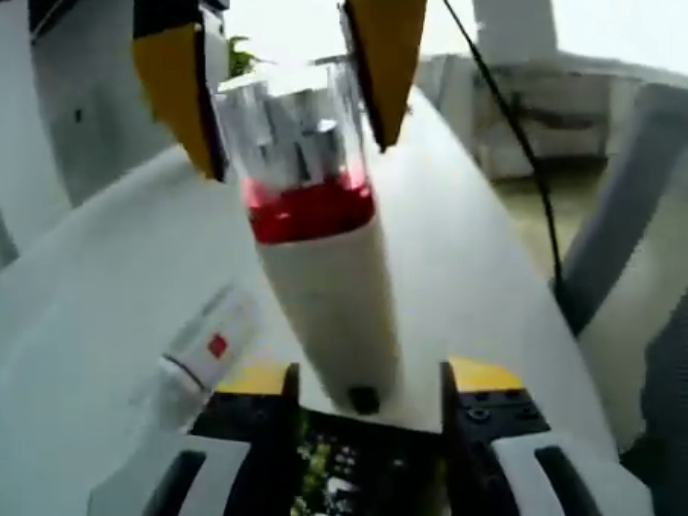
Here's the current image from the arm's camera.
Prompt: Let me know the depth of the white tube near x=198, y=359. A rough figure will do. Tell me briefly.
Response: Somewhere near 19 centimeters.

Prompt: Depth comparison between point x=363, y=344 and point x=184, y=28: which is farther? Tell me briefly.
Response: Point x=363, y=344.

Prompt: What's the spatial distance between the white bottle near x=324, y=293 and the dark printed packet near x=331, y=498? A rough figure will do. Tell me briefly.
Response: Somewhere around 10 centimeters.

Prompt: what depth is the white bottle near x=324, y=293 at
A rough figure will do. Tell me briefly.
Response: Close to 10 centimeters.

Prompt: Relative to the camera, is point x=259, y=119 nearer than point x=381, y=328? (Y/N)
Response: Y

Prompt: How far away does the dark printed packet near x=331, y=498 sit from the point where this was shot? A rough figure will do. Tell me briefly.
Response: It's 12 centimeters away.

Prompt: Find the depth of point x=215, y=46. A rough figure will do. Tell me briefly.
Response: Point x=215, y=46 sits about 7 centimeters away.

